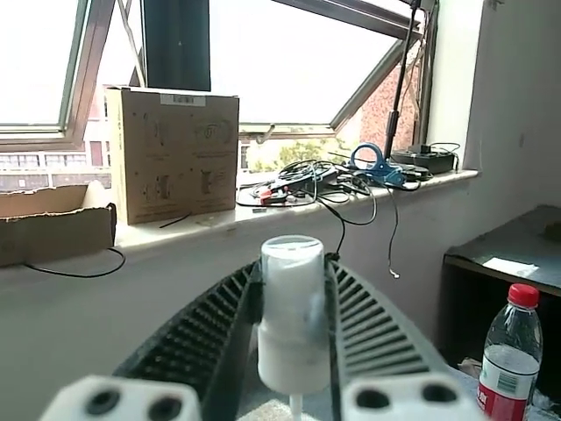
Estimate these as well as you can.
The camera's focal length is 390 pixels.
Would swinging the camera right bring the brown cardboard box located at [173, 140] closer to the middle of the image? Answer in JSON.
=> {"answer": "no"}
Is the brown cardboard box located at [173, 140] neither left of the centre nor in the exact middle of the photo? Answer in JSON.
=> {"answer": "no"}
